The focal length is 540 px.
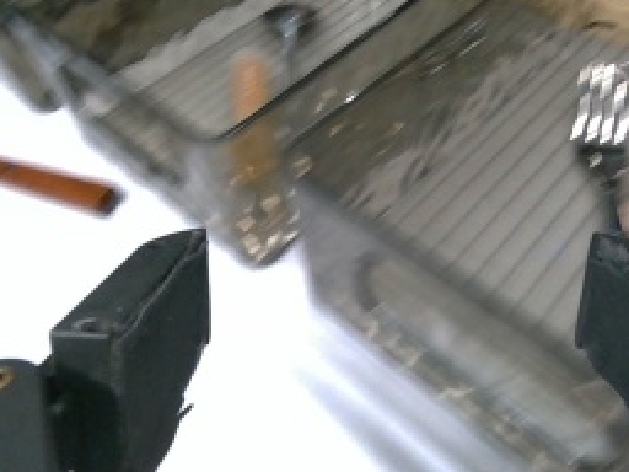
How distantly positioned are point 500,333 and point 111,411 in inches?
3.67

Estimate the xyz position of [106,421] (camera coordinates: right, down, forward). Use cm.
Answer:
(-2.5, 2.3, 6.7)

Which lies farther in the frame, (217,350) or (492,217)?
(492,217)

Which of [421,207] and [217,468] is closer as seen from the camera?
[217,468]

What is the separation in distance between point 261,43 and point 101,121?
125 mm

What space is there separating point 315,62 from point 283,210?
134 millimetres

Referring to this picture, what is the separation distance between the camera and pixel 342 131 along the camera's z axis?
18.3cm

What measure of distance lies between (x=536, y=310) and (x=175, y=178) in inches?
6.06

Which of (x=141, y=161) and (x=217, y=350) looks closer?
(x=217, y=350)

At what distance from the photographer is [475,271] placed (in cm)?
21.7

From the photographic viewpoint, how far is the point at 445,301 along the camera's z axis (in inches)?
5.43

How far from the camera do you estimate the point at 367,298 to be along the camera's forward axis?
0.175 m

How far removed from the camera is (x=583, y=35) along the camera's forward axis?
30.3cm

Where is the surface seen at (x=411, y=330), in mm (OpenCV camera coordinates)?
(31, 30, 167)

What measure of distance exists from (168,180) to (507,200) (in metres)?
0.151

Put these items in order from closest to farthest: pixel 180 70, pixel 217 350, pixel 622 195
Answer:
pixel 217 350 → pixel 622 195 → pixel 180 70

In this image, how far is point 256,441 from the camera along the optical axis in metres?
0.189

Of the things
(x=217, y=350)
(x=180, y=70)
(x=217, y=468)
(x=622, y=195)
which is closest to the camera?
(x=217, y=468)

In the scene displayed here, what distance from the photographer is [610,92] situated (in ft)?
0.886

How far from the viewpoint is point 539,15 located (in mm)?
257

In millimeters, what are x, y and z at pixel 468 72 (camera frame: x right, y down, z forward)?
(67, -71, 227)

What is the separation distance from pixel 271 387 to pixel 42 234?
13.7 centimetres

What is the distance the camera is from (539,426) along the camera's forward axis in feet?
0.482
